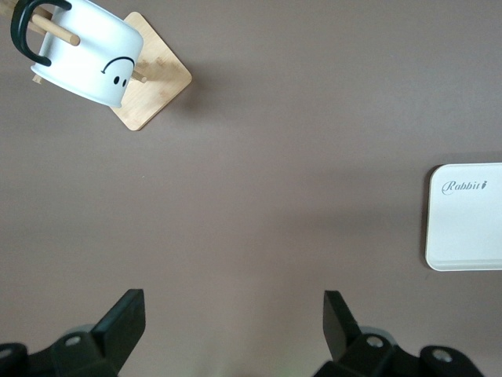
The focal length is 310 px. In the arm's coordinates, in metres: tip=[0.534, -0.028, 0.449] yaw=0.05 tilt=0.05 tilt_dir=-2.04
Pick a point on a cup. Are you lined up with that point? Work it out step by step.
Cup: pixel (95, 70)
Going straight down, the gripper lands at: (254, 192)
Offset right in the picture ≈ -0.156 m
Offset up in the picture ≈ 0.170 m
Picture right, in the arm's axes = (cos(yaw), sin(yaw)) = (cos(0.05), sin(0.05)) = (0.999, 0.050)
Picture up, in the arm's axes = (-sin(yaw), cos(yaw)) = (-0.050, 0.999)
Move = offset right · picture right + offset up · picture up = -0.156 · (0.999, 0.050) + 0.170 · (-0.050, 0.999) = (-0.164, 0.162) m
Target = tip + move = (0.534, -0.028) + (-0.164, 0.162) = (0.370, 0.134) m
Length of the move = √((-0.164)² + 0.162²) = 0.231 m
Lined up (within 0.02 m)? 0.231 ≥ 0.02, so no
